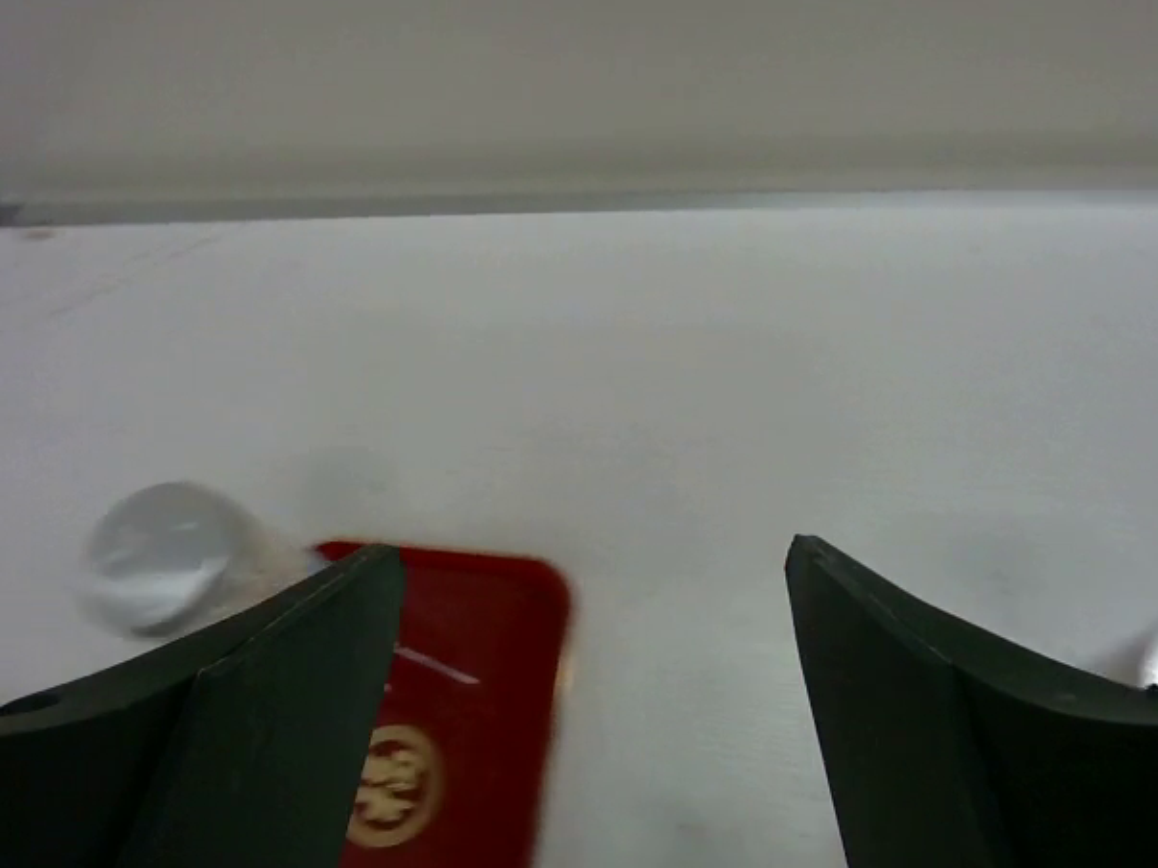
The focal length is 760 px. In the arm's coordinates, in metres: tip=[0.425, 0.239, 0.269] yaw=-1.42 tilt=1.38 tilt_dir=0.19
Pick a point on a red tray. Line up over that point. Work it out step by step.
Red tray: pixel (442, 832)
Going straight down, the gripper lands at: (696, 743)
Offset right in the image: about -0.123 m
Offset up in the image: about -0.037 m
Image right, in the arm's axes = (cos(yaw), sin(yaw)) = (cos(-1.42), sin(-1.42)) = (0.150, -0.989)
Image up, in the arm's axes = (-sin(yaw), cos(yaw)) = (0.989, 0.150)
Move = offset right * image right + offset up * image up = -0.123 * (0.150, -0.989) + (-0.037) * (0.989, 0.150) = (-0.055, 0.116) m
New position = tip + move = (0.425, 0.239) + (-0.055, 0.116) = (0.370, 0.355) m
Distance to move = sqrt((-0.055)^2 + 0.116^2) = 0.128 m
Lined up already (within 0.02 m)? 0.128 >= 0.02, so no
